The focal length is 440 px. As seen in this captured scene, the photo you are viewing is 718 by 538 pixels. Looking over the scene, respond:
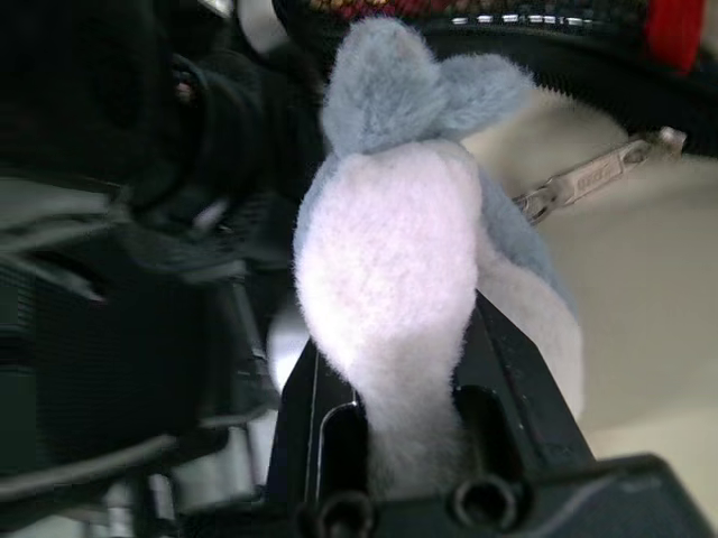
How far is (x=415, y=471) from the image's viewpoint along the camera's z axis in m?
0.064

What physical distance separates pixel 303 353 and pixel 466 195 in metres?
0.038

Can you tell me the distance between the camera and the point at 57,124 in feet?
0.302

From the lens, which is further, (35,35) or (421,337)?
(35,35)

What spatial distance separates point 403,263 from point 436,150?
0.064 ft

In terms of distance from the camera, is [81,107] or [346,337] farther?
[81,107]

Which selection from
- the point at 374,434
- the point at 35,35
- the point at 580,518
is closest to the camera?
the point at 580,518

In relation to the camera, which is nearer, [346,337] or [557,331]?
[346,337]

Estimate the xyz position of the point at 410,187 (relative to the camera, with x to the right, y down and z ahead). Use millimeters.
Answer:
(8, -11, 63)

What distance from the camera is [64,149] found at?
9.5 cm

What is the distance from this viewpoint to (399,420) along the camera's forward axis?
0.064 m

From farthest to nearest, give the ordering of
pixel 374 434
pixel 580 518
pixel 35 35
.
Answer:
pixel 35 35, pixel 374 434, pixel 580 518

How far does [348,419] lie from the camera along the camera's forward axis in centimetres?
6.5

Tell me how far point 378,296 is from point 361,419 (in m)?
0.020

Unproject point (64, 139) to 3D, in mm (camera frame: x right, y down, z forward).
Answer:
(-62, -28, 94)

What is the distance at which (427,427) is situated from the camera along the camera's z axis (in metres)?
0.064

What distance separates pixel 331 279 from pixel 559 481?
37 millimetres

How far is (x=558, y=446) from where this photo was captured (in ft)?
0.187

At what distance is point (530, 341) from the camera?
71 mm

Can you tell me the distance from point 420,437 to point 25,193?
9.8 centimetres

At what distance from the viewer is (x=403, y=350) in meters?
0.062

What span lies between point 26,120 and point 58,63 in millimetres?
15

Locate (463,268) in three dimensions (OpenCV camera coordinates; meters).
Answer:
(0.016, 0.000, 0.065)
